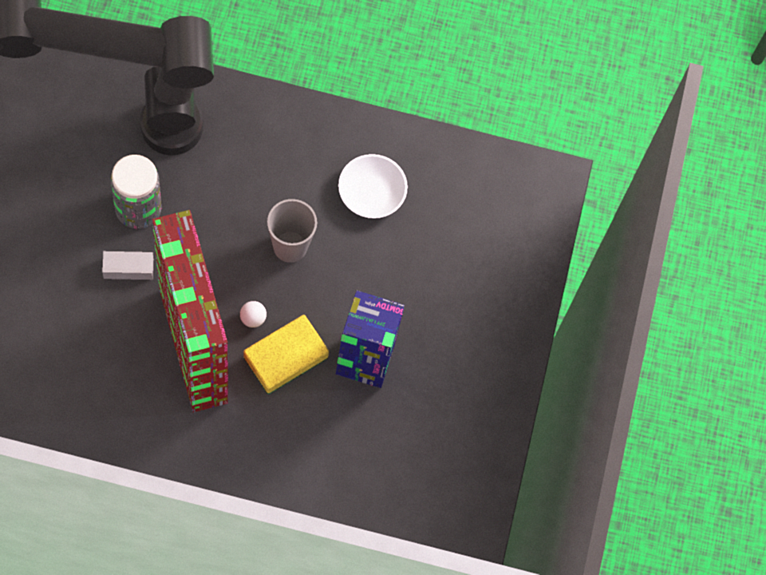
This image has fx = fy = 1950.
Euclidean distance pixel (128, 398) to the box at (369, 339) (m):
0.41
Euclidean distance the ball at (253, 314) to pixel (220, 54) (m):
1.36
Euclidean distance the jar at (136, 192) to pixel (540, 176) (m):
0.65
